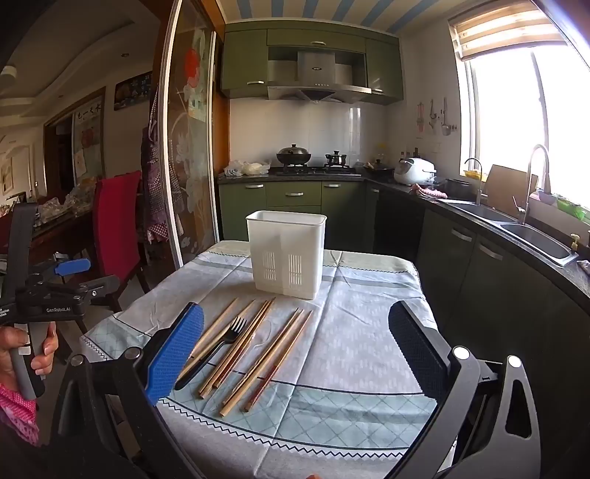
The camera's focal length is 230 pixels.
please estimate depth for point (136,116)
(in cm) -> 189 centimetres
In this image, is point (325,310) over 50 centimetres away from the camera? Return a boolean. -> False
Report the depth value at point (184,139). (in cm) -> 109 centimetres
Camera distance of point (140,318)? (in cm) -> 35 centimetres
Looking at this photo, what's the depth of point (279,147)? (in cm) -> 220 centimetres
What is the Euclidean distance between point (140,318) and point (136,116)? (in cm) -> 275 centimetres
